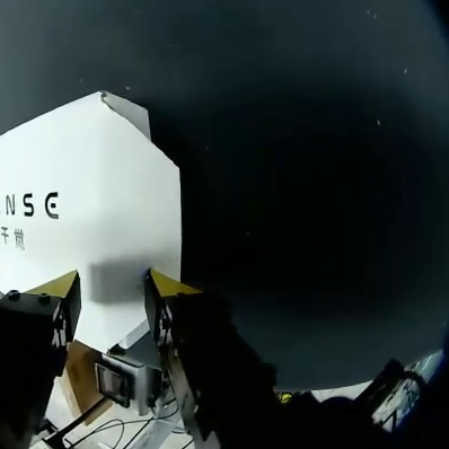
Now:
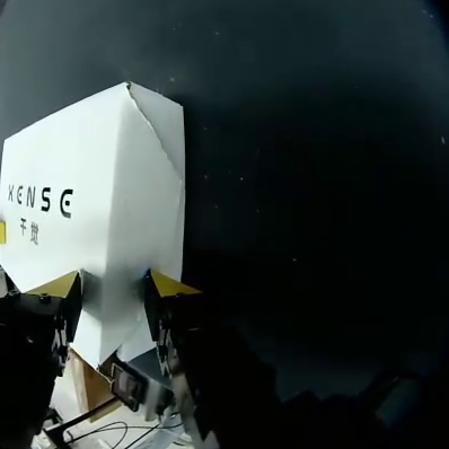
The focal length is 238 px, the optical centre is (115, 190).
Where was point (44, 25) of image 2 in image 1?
[2, 37]
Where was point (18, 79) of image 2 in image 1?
out of view
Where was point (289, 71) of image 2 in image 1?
[230, 79]
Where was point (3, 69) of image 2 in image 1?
out of view
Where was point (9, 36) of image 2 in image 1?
out of view
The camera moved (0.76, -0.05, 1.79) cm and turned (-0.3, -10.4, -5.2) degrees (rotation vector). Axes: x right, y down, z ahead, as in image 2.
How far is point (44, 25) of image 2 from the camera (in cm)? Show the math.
Match in image 1: (2, 37)
Lens distortion: too large to triangulate
Depth ~ 25.8 cm
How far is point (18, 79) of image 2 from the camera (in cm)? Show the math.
Match in image 1: out of view, so can't triangulate
Depth ~ 32.4 cm
